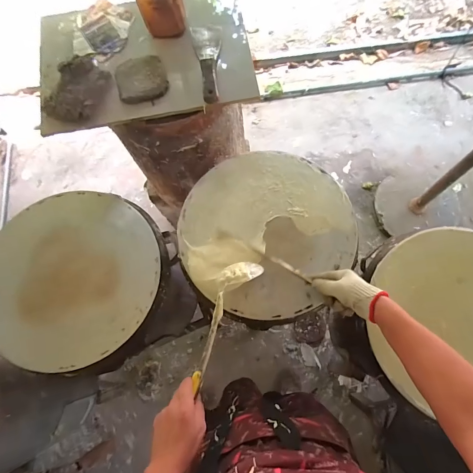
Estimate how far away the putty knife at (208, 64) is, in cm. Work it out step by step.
Opposite edges: (202, 27), (217, 102)
Real size parallel to the image plane ≈ 17.2 cm
Apparent size = √((217 - 202)² + (102 - 27)²) = 76 px
Focal length ≈ 290 px
Distance from the camera = focal length · real size / apparent size = 290 · 17.2 / 76 = 65.6 cm
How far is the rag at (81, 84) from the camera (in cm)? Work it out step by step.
Opposite edges: (93, 55), (60, 121)
Real size parallel to the image plane ≈ 16.5 cm
Apparent size = √((93 - 60)² + (121 - 55)²) = 74 px
Distance from the camera = focal length · real size / apparent size = 290 · 16.5 / 74 = 64.7 cm
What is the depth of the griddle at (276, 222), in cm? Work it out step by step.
Opposite edges: (177, 239), (358, 239)
Real size parallel to the image plane ≈ 39.8 cm
Apparent size = 358 - 177 = 181 px
Distance from the camera = focal length · real size / apparent size = 290 · 39.8 / 181 = 63.8 cm
